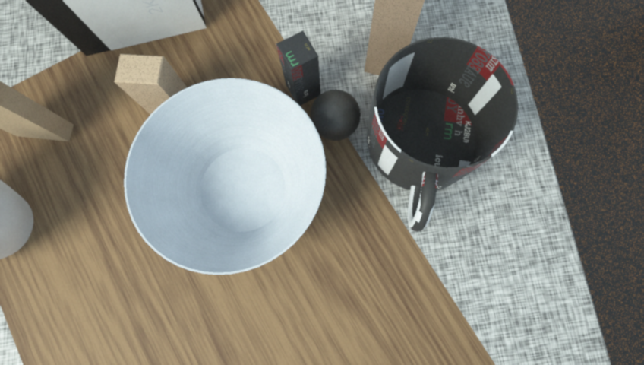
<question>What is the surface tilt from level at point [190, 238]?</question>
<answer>60°</answer>
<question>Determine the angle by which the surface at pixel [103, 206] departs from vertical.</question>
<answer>90°</answer>
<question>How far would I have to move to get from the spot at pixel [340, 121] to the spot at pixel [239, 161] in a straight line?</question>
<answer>91 mm</answer>
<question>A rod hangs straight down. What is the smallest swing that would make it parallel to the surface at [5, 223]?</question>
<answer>11°</answer>
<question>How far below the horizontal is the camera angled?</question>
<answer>77°</answer>
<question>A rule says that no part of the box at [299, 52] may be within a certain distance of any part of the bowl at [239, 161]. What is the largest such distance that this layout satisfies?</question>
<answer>16 mm</answer>
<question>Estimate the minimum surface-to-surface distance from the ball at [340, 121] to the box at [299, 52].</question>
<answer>9 mm</answer>
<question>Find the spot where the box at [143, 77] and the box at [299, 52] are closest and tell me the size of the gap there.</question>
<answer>78 mm</answer>
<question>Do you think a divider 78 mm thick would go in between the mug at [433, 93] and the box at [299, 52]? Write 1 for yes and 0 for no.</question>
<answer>0</answer>
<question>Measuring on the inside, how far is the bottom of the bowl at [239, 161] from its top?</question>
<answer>56 mm</answer>
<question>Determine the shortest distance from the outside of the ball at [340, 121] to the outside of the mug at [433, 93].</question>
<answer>7 mm</answer>
